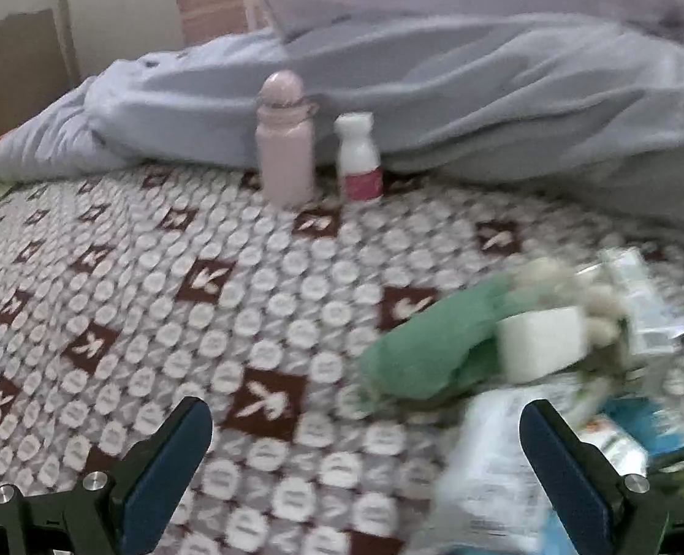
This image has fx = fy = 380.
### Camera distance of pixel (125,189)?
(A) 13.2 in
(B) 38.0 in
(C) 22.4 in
C

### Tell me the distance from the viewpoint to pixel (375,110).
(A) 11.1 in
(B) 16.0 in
B

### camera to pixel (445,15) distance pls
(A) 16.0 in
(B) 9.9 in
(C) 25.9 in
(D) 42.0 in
A

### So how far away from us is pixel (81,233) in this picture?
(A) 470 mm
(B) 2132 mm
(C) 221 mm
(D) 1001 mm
A

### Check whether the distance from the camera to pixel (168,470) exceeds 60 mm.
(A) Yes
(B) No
A

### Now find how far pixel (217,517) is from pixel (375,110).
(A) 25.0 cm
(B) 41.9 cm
B

